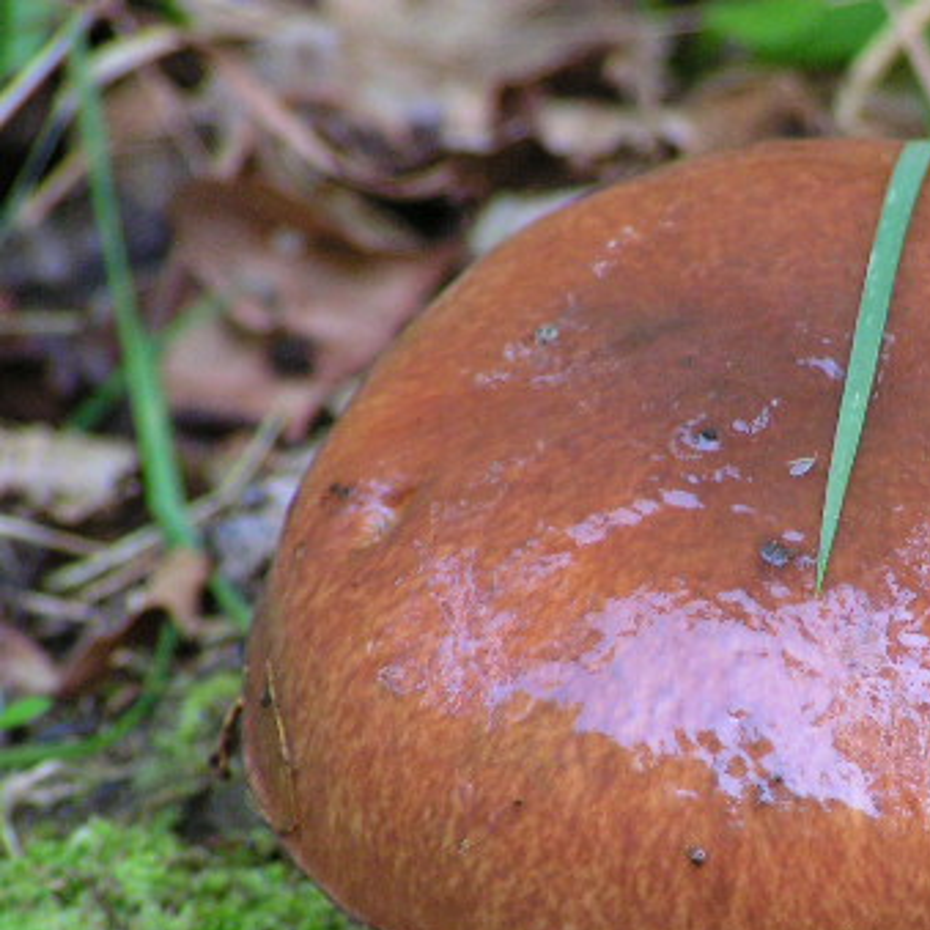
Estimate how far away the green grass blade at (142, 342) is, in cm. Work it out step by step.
Edges: (73, 49), (237, 629)
Physical size ≈ 6.6 cm
Apparent size = sqrt((237 - 73)^2 + (629 - 49)^2) = 603 px
Focal length ≈ 12100 px
Depth = focal length * physical size / apparent size = 12100 * 6.6 / 603 = 132.4 cm
